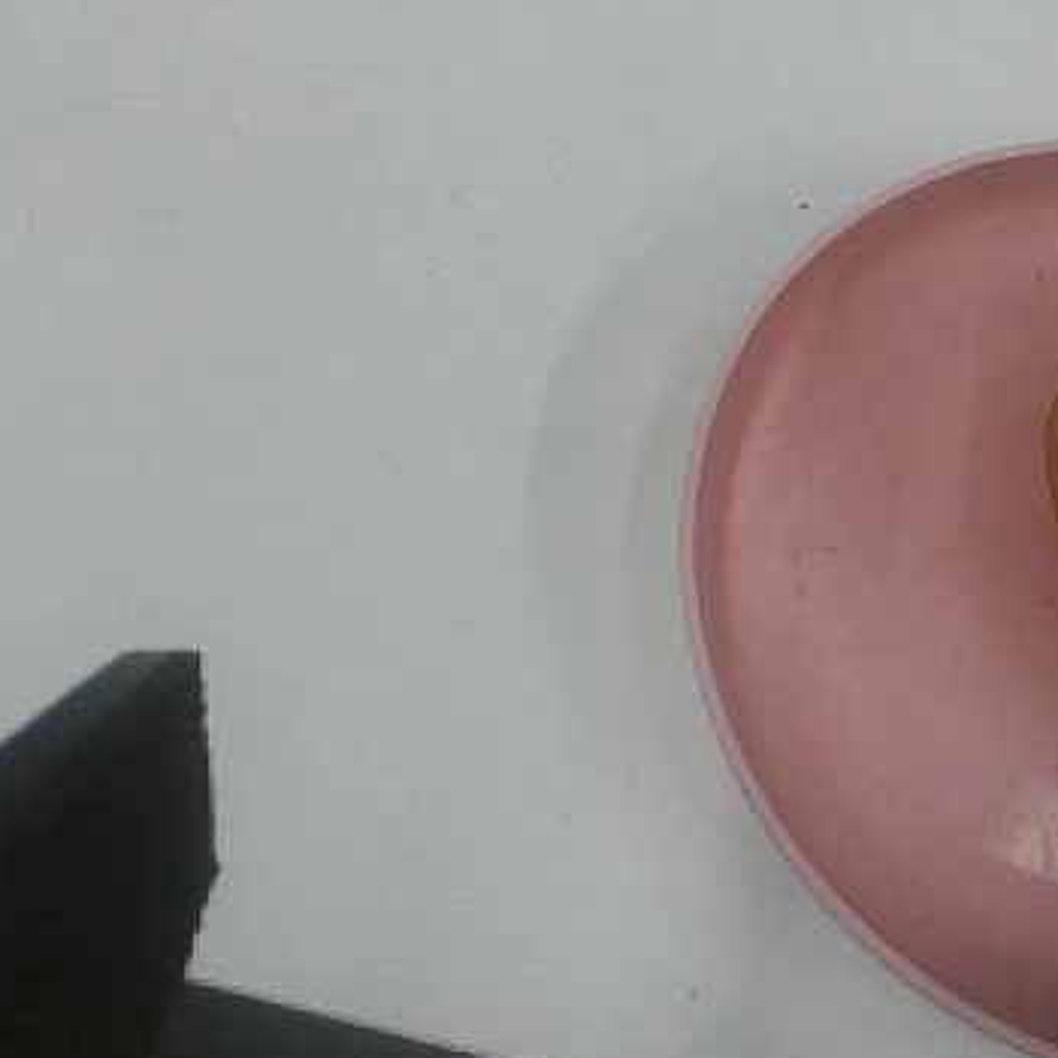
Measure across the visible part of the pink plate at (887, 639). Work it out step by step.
Actual span ≈ 18.9 cm
Edge pixels: (879, 954), (1031, 146)
Span in pixels = √((1031 - 879)² + (954 - 146)²) = 822 px
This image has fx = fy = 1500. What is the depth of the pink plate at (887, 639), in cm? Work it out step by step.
Distance = focal length × actual span / span in pixels = 1500 × 18.9 / 822 = 34.5 cm
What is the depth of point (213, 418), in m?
0.358
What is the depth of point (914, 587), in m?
0.344
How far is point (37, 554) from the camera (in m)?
0.343
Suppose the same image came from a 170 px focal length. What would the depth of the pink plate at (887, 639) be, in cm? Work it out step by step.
Distance = focal length × actual span / span in pixels = 170 × 18.9 / 822 = 3.9 cm
